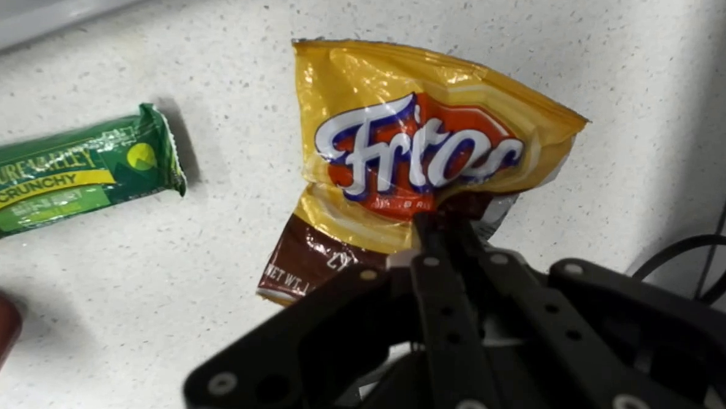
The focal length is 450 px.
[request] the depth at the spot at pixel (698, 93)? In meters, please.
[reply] Its depth is about 0.318 m.
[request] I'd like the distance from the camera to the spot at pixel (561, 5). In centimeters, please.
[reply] Roughly 26.0 cm from the viewpoint.
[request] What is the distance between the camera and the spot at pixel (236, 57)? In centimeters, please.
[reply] Maybe 23.2 cm.
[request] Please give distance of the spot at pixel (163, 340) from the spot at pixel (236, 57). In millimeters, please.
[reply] That's roughly 202 mm.
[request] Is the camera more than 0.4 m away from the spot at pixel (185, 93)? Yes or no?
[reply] No.
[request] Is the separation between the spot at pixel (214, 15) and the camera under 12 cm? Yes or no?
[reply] No.
